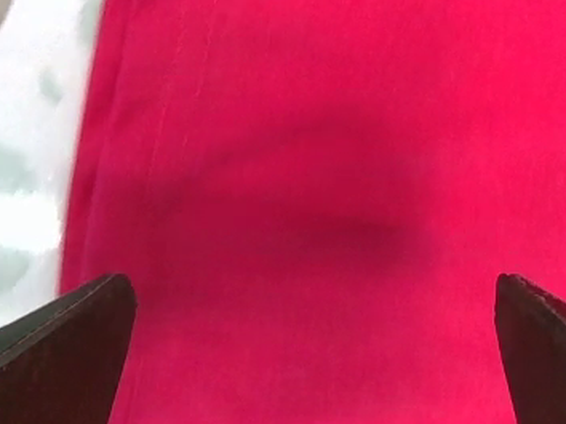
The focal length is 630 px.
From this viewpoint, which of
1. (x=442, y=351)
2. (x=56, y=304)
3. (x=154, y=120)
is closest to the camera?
(x=56, y=304)

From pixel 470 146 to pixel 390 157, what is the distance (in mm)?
24

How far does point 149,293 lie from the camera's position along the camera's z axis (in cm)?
17.5

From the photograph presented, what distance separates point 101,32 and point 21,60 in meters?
0.020

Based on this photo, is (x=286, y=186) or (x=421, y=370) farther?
(x=421, y=370)

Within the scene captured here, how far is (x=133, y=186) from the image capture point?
166 mm

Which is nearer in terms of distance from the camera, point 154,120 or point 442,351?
point 154,120

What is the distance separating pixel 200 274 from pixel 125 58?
6.0cm

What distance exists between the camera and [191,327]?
0.590 ft

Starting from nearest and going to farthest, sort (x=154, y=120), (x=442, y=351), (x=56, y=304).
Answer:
(x=56, y=304) < (x=154, y=120) < (x=442, y=351)

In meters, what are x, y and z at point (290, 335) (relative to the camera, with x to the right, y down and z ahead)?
(0.002, 0.036, 0.185)

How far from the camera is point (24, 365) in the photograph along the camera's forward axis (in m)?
0.101

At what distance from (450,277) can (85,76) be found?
116 mm

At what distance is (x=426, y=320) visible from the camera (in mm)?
189

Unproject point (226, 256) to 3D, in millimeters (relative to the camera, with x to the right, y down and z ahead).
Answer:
(-15, 12, 175)

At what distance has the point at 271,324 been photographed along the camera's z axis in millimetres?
183

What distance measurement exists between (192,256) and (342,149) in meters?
0.050

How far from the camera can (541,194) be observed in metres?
0.181

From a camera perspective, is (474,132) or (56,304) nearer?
(56,304)

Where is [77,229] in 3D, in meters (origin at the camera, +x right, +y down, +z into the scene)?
(-0.053, 0.004, 0.168)

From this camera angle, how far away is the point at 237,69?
160 millimetres

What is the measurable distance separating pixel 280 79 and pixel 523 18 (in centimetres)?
6.9

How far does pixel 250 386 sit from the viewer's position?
18.8 cm
